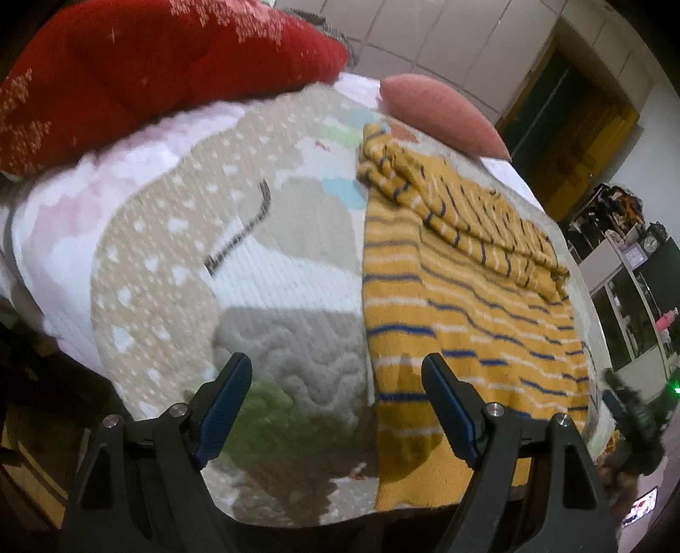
From the camera, how far is the patchwork bedspread near [179, 264]? [m]
Not visible? Then just say "NOT_FOUND".

About 0.153 metres.

So how far away from us is the yellow striped sweater near [459, 315] in this picture? [m]
Not visible? Then just say "NOT_FOUND".

About 0.195 metres.

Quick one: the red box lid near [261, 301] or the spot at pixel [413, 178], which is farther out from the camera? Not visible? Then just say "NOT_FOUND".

NOT_FOUND

